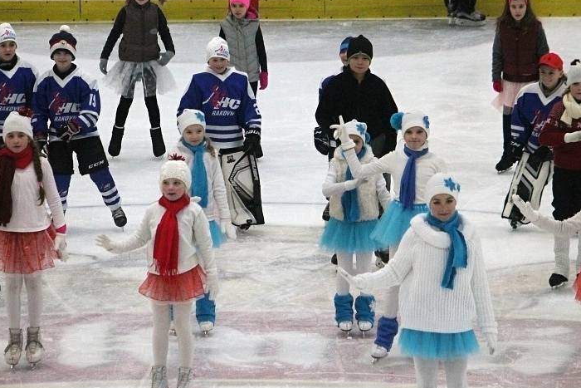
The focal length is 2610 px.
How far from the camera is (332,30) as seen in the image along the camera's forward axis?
38.2 metres

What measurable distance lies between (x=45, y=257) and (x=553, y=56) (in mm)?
5454

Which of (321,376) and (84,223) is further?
(84,223)

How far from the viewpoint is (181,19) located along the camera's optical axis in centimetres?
4012

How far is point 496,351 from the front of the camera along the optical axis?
1473 centimetres

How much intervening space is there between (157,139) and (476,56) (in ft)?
31.5

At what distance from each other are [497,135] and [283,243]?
7404 mm

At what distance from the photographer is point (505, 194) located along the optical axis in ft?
72.1

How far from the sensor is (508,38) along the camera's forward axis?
22749 mm

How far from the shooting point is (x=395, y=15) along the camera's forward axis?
1585 inches

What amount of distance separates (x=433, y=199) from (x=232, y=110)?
7.10m

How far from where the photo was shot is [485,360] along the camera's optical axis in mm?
14455

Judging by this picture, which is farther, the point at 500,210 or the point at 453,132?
the point at 453,132

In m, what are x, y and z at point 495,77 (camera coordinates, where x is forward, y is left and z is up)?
(23.16, -1.82, 1.03)

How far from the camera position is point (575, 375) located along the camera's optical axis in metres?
14.0

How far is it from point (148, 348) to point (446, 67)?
1802cm

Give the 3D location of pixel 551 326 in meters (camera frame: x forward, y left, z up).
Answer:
(15.63, -1.56, -0.79)

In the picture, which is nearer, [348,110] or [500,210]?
[348,110]

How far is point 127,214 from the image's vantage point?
69.0 ft

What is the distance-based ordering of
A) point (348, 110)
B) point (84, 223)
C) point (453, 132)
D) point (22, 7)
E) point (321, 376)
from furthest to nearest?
point (22, 7), point (453, 132), point (84, 223), point (348, 110), point (321, 376)

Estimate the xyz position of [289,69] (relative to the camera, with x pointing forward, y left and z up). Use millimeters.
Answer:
(32810, 16, 1566)

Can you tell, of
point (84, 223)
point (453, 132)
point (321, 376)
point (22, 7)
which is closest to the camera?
point (321, 376)

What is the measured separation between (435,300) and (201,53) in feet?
75.6
